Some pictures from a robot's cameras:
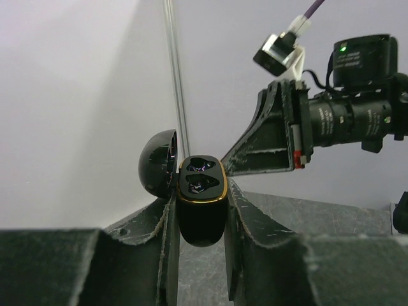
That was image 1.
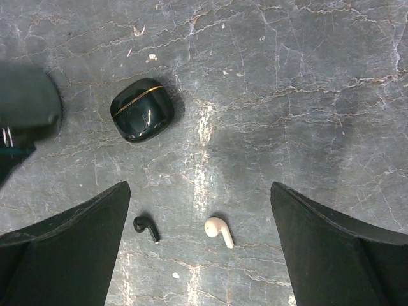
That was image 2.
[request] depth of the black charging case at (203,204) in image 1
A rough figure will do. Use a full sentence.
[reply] From where the picture was taken, the black charging case at (203,204) in image 1 is about 11 centimetres away.
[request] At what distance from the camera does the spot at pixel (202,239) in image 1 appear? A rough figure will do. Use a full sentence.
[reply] The z-distance from the camera to the spot at pixel (202,239) in image 1 is 12 centimetres.
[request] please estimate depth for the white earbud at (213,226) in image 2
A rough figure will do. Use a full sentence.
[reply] In camera coordinates, the white earbud at (213,226) in image 2 has a depth of 20 centimetres.
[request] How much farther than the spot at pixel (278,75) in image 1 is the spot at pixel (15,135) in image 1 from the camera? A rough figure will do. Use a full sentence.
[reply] Seen from the camera, the spot at pixel (15,135) in image 1 lies further off than the spot at pixel (278,75) in image 1 by about 30 centimetres.
